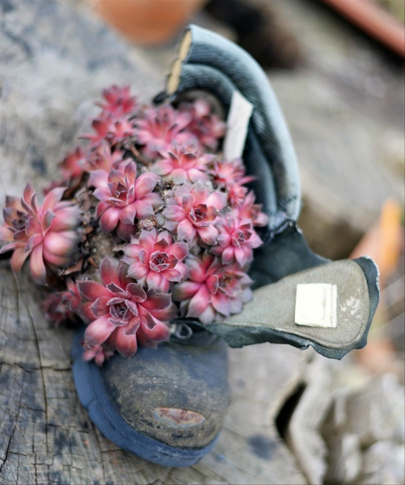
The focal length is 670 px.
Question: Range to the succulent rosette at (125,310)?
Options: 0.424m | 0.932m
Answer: 0.424m

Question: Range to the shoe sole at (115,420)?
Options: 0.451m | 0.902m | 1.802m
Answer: 0.451m

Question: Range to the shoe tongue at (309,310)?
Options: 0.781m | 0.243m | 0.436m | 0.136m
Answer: 0.436m

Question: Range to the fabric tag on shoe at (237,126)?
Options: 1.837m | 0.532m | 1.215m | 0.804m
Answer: 0.532m

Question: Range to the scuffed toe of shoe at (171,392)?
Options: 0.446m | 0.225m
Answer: 0.446m

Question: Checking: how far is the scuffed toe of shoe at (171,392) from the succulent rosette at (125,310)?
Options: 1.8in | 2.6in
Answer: 2.6in

